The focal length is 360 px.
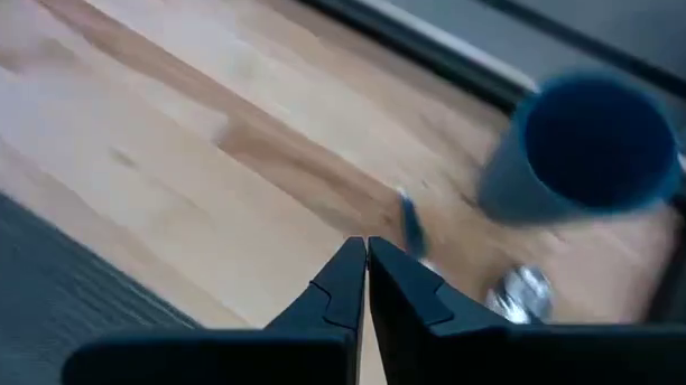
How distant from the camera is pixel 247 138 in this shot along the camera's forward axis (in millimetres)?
299

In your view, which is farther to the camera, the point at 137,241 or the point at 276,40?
the point at 276,40

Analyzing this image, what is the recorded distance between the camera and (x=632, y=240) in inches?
10.70

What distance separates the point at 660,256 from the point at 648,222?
26mm

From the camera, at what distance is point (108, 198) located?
28.6cm

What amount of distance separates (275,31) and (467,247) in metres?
0.25

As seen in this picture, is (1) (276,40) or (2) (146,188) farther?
(1) (276,40)

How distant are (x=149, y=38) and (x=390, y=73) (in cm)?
22.0

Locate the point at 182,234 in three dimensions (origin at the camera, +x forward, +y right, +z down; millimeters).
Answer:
(277, -123, 32)

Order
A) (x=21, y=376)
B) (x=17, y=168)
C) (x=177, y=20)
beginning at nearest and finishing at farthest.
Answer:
1. (x=21, y=376)
2. (x=17, y=168)
3. (x=177, y=20)

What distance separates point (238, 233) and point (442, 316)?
9.28 inches

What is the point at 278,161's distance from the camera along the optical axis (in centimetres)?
29.3

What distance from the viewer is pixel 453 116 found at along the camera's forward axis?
302 millimetres

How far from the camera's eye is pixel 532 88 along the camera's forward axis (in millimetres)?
293

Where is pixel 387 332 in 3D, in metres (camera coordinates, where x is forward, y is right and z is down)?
(0.082, 0.010, 0.032)

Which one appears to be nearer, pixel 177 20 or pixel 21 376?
pixel 21 376

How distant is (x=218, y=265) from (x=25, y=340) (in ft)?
0.47

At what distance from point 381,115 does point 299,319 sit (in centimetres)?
25.9

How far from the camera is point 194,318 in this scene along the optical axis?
26.0cm

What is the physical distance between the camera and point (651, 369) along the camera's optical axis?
0.04m

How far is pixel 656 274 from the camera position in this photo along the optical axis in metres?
0.26

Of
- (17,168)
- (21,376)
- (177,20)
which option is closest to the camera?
(21,376)

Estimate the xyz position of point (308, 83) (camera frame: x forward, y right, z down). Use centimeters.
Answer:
(31.2, -2.9, -9.3)
